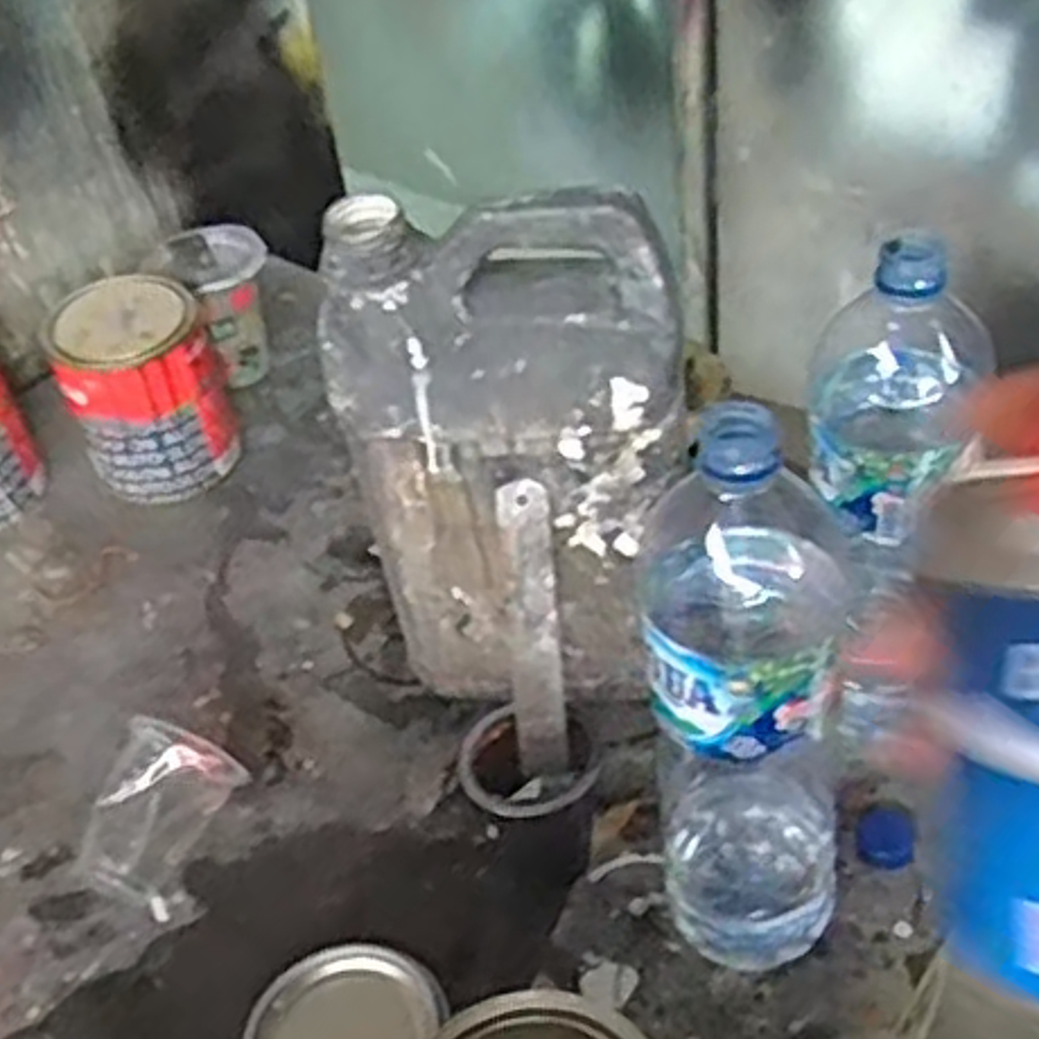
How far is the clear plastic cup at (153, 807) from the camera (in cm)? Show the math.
Endpoints: (197, 734), (112, 897)
Actual size ≈ 10.5 cm
Size in the image = sqrt((197 - 112)^2 + (897 - 734)^2) = 184 px
Focal length ≈ 1270 px
Depth = focal length * actual size / size in the image = 1270 * 10.5 / 184 = 72.5 cm
